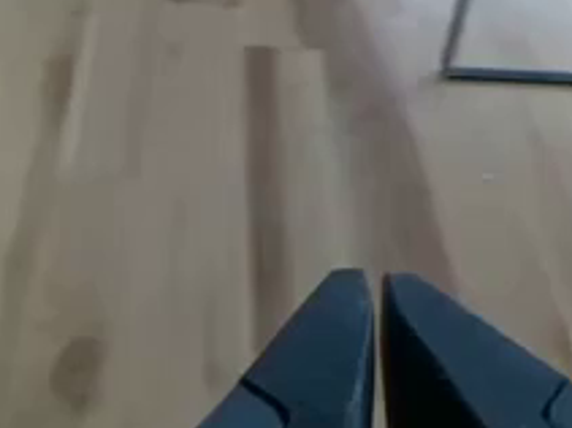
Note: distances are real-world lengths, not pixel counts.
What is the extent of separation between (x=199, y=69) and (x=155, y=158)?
7.9cm

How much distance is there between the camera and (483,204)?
429 millimetres

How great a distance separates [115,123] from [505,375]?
383 mm

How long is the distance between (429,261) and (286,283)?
2.67 inches

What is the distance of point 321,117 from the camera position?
0.46 meters

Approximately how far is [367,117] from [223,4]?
0.13 m

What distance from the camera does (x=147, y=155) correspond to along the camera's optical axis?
427 millimetres

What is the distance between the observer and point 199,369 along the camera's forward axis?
344mm

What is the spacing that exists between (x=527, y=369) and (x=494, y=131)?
0.41 metres

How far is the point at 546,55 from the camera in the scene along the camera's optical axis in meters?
0.54

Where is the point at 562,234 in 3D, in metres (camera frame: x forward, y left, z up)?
(0.422, -0.133, -0.009)

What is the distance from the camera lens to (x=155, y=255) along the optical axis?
1.252 feet

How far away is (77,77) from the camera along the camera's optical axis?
1.522 ft

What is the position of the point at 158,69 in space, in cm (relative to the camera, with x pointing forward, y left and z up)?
(47.9, 6.9, 8.0)

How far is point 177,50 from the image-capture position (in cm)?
49.4

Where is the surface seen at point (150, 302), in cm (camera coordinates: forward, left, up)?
(36.3, 5.5, -3.5)

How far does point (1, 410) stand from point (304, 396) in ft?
0.90

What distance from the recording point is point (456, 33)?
48.8 centimetres
